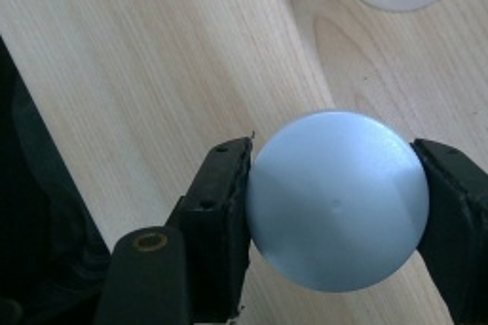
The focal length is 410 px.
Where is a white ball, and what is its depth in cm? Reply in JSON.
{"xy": [337, 196], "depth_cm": 8.5}
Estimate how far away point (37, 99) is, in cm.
19.0
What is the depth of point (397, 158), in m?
0.09
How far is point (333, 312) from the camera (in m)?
0.18
